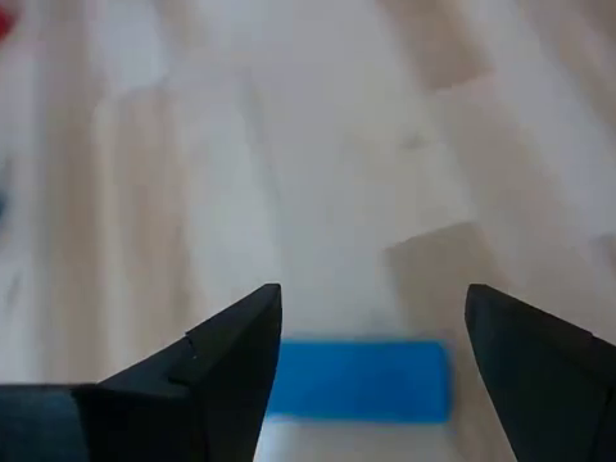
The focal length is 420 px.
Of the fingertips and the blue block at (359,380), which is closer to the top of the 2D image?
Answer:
the fingertips
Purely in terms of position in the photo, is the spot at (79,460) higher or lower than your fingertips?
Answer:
lower
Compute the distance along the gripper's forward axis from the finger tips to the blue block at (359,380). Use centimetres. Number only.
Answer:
3.3
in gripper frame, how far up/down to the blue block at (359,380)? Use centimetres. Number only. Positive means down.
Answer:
5.1
